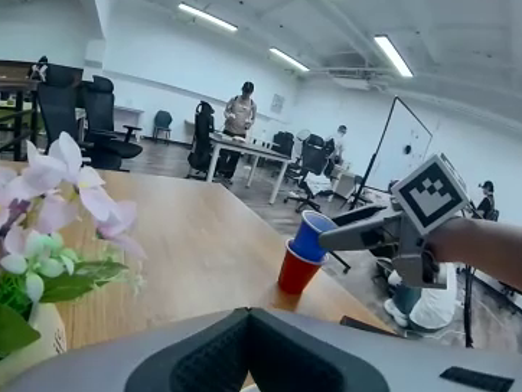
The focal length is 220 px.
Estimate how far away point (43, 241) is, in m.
0.092
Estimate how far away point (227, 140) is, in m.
2.668
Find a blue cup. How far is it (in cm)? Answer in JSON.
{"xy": [306, 245], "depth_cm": 32.1}
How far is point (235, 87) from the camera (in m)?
5.362
